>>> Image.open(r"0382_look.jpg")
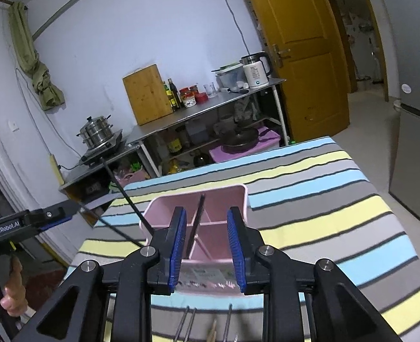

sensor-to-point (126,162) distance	51.3 in
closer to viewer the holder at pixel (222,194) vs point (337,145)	the holder at pixel (222,194)
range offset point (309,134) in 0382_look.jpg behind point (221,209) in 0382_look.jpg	52.7 in
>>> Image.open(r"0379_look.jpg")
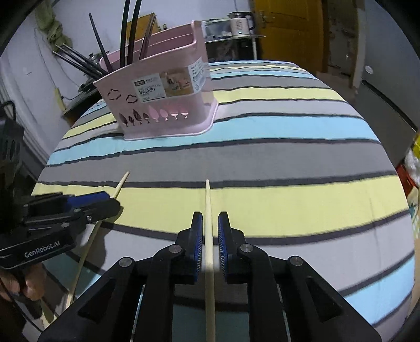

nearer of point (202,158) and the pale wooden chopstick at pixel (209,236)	the pale wooden chopstick at pixel (209,236)
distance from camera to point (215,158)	6.5 in
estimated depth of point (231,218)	4.9 in
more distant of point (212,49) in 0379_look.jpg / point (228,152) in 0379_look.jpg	point (212,49) in 0379_look.jpg
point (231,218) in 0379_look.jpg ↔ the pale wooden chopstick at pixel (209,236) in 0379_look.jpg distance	0.9 in
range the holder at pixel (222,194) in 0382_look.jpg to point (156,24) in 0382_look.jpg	64.8 in
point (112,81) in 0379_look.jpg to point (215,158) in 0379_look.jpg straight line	6.2 in
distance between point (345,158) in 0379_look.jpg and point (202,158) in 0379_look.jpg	6.2 in
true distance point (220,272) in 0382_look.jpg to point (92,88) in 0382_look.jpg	67.9 in
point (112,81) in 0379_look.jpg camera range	5.7 in
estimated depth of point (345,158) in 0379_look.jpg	5.0 in
